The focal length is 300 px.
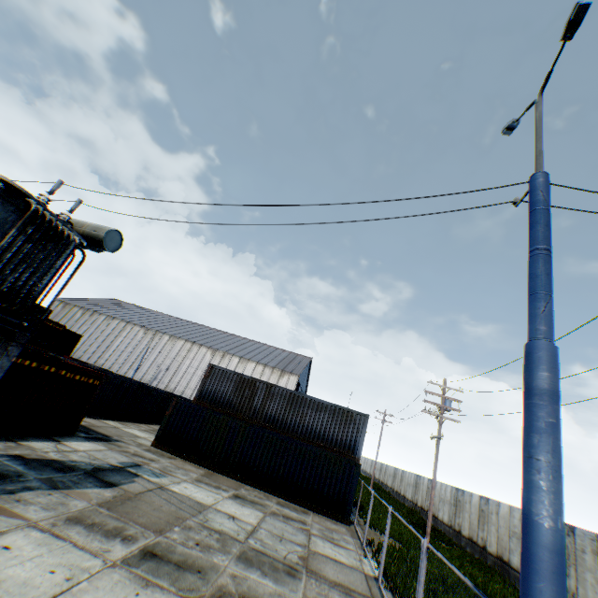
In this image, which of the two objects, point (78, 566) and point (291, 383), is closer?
point (78, 566)

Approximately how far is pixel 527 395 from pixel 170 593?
23.5ft

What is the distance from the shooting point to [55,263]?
7945 millimetres

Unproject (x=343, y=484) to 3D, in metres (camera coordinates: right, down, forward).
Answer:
(2.47, 10.33, 16.66)

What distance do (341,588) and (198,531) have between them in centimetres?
437

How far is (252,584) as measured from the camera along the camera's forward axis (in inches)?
276

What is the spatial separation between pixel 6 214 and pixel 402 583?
15719 millimetres

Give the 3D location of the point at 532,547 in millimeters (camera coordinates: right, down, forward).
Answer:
(2009, 2137, 2576)

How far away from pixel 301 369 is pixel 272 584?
4306 centimetres

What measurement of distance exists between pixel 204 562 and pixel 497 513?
19.4 meters

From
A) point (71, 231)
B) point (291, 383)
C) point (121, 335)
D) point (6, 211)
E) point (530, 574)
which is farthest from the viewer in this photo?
point (121, 335)

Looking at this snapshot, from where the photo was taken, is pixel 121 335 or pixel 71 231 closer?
pixel 71 231

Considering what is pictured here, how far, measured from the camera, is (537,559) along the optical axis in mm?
2520

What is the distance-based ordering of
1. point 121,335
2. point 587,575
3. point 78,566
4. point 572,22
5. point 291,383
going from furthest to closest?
point 121,335
point 291,383
point 587,575
point 78,566
point 572,22

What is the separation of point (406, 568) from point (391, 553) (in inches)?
60.7

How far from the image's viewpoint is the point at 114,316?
5397cm

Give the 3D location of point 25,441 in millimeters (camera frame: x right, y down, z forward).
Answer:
(-10276, 5358, 11242)

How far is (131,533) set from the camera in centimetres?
735

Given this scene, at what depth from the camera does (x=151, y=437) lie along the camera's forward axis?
827 inches

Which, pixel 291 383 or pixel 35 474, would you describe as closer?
pixel 35 474

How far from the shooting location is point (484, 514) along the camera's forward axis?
64.2ft

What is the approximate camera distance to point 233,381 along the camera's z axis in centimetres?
2202

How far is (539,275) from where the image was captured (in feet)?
12.0
